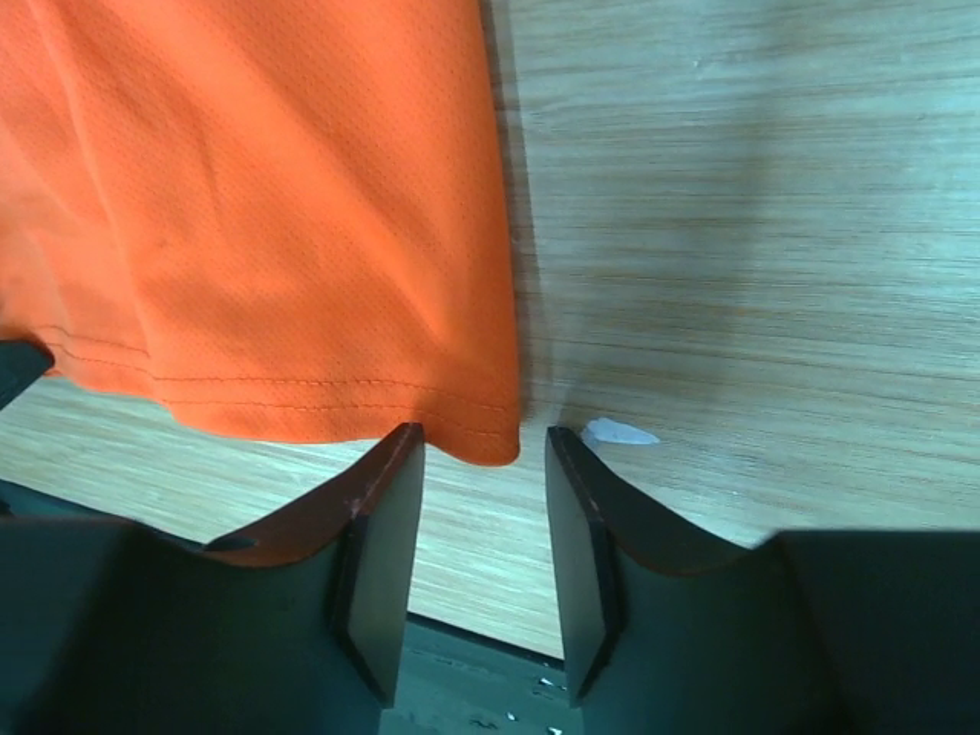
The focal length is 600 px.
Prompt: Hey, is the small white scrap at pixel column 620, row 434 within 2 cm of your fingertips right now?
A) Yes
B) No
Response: B) No

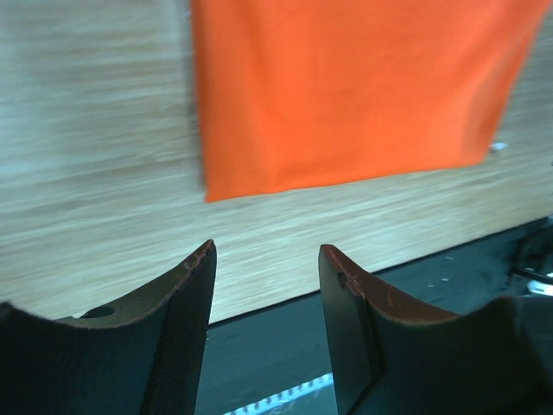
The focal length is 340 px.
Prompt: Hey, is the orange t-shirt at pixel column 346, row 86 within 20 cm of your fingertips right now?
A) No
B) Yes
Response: B) Yes

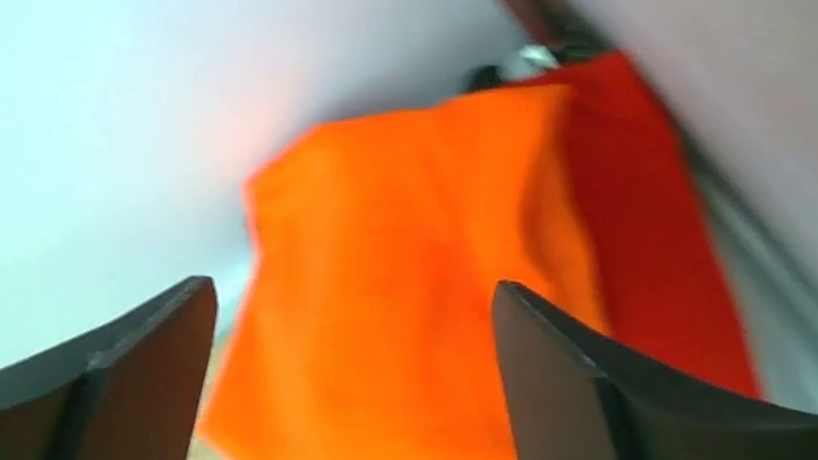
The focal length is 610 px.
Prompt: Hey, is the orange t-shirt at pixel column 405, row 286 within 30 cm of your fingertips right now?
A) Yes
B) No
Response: A) Yes

